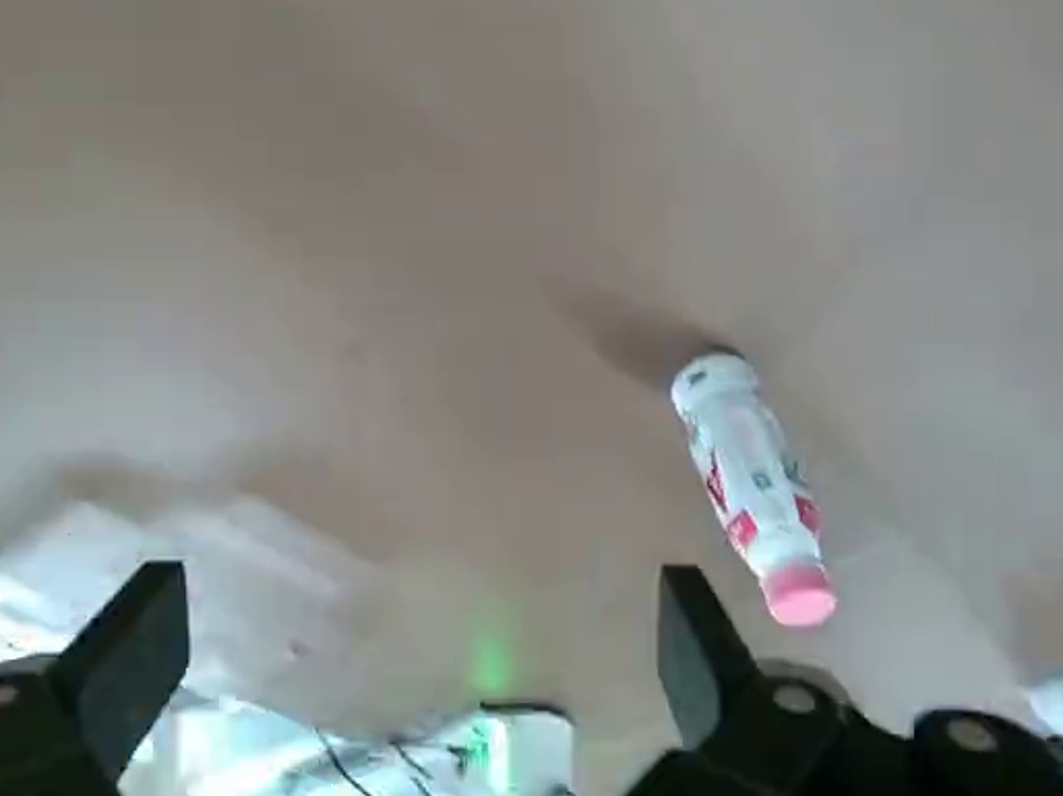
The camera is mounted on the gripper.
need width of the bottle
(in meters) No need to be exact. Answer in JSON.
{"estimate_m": 0.07}
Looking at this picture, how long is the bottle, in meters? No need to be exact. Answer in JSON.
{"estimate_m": 0.20}
